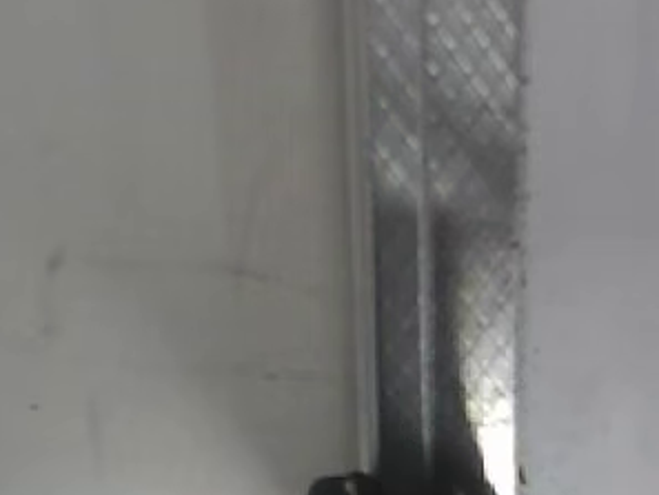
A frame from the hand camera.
For this image, determine the depth of the spot at (145, 416). Tell me briefly.
About 11.1cm from the camera.
How far off is the spot at (320, 189) from whoever took this picture? Tell me briefly.
10.7cm.
Tell me the distance between the camera and the spot at (464, 23). Tell me briefly.
Estimated at 10.2cm.
How far is the spot at (447, 354) from me, looking through this camera? Answer in a sentence.
That's 11.0cm.
Checking: how far is the spot at (447, 354) from the spot at (464, 23)? Tell me briefly.
Approximately 3.3cm.
Quick one: depth of the spot at (553, 425)? Tell me briefly.
About 11.3cm from the camera.
I need to know: is the spot at (32, 302) over 21cm from the camera? Write 1 for yes and 0 for no.
0
Let me know the depth of the spot at (65, 358). Answer in a sentence.
I'd say 10.9cm.
